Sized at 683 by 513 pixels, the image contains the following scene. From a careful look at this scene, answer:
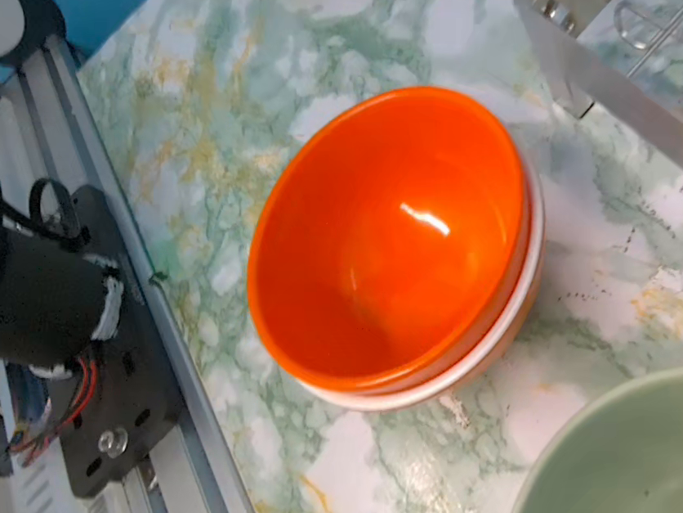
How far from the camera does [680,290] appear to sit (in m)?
0.190

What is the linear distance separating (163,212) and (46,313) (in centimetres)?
9.4

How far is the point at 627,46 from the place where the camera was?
244mm

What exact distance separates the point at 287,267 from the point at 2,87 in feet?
1.636

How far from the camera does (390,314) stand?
9.35 inches

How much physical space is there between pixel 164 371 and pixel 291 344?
0.143 m

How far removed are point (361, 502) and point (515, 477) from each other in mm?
70

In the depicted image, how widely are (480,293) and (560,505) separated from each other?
0.064m

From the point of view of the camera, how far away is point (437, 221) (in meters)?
0.236

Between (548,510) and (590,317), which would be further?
(590,317)

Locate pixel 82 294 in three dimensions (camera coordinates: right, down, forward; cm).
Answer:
(-13.4, 2.1, 35.0)

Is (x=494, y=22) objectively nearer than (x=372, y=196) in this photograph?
No

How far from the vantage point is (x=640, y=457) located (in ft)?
0.491

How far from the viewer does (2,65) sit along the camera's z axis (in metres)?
0.614

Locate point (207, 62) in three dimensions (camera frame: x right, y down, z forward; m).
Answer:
(-0.089, -0.131, 0.449)

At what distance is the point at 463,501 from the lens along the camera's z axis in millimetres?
211

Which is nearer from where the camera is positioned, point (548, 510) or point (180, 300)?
point (548, 510)

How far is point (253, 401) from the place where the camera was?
294 mm

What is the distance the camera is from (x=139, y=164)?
0.445m

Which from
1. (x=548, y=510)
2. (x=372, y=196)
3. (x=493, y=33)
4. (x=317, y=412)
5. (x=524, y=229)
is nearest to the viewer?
(x=548, y=510)

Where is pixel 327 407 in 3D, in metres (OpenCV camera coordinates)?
(-0.004, 0.067, 0.267)

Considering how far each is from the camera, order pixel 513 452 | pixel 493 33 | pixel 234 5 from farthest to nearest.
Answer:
1. pixel 234 5
2. pixel 493 33
3. pixel 513 452
